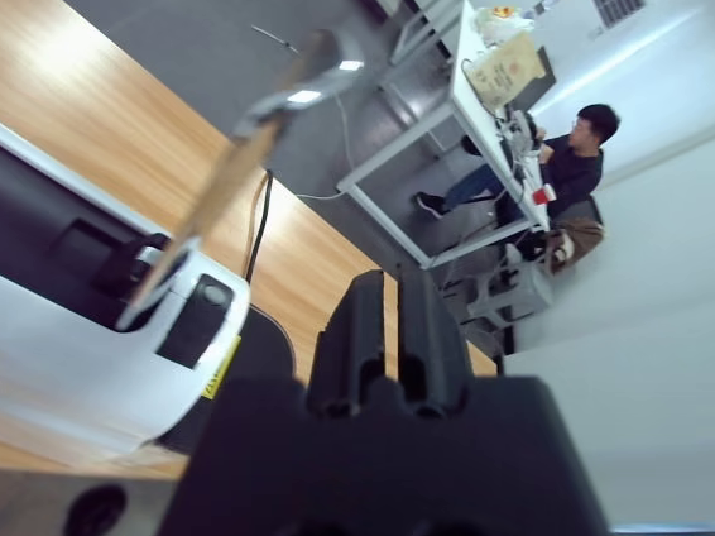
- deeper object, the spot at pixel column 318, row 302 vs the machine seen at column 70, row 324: The spot at pixel column 318, row 302
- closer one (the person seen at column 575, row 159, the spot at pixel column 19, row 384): The spot at pixel column 19, row 384
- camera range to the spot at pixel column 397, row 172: 249.1 centimeters
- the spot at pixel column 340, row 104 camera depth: 235.6 centimeters
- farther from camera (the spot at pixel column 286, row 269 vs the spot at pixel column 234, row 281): The spot at pixel column 286, row 269
